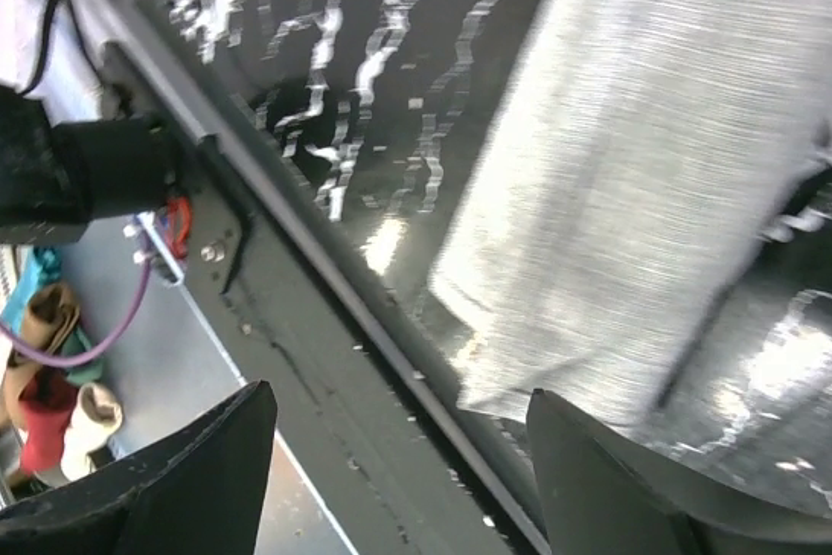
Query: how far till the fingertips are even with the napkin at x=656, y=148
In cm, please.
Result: 5.4 centimeters
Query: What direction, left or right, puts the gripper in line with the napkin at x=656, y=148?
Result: Right
